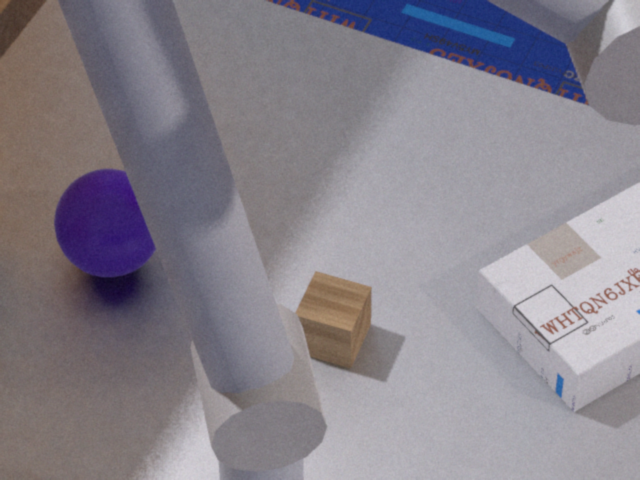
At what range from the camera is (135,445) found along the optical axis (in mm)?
1371

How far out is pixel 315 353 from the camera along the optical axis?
1408mm

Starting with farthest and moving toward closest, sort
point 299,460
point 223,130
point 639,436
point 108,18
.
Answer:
1. point 223,130
2. point 639,436
3. point 299,460
4. point 108,18

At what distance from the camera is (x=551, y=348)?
53.95 inches

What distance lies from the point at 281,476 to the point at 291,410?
72 mm

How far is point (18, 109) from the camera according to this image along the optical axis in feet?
5.073

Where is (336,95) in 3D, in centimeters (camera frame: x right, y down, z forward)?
(1.1, -9.6, 155.3)

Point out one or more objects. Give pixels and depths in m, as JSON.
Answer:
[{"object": "ball", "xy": [102, 225], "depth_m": 1.404}]

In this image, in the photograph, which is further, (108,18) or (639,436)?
(639,436)

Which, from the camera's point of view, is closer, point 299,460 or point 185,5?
point 299,460

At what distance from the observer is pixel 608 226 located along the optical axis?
4.687 ft

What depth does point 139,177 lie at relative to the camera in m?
1.026

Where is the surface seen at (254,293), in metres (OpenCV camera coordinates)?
(-0.031, 0.025, 1.104)

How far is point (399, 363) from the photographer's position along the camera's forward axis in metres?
1.408

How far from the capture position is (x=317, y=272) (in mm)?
1408

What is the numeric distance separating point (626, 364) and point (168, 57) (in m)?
0.500

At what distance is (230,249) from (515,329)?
14.52 inches

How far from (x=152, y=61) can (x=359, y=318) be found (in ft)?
1.474
